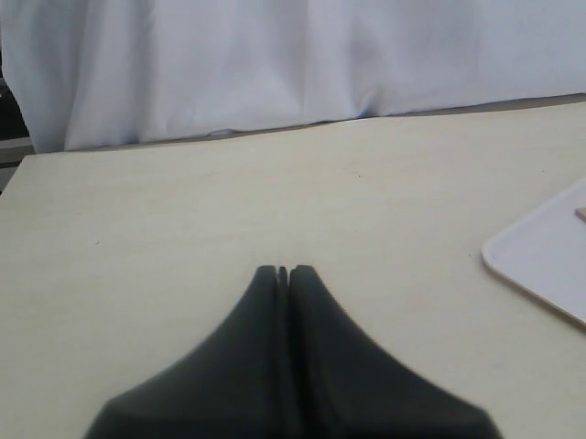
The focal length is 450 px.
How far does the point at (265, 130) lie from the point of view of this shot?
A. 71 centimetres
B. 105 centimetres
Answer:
A. 71 centimetres
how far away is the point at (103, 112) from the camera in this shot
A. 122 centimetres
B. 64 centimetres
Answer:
B. 64 centimetres
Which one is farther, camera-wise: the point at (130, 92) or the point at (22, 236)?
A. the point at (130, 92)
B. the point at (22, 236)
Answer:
A. the point at (130, 92)
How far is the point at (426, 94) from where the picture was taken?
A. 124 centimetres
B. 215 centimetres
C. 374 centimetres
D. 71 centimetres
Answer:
D. 71 centimetres
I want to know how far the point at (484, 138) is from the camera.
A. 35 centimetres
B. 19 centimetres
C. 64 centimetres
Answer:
C. 64 centimetres
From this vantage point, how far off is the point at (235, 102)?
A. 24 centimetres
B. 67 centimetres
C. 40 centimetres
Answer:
B. 67 centimetres
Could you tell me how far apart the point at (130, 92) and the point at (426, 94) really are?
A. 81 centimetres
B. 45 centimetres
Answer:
B. 45 centimetres
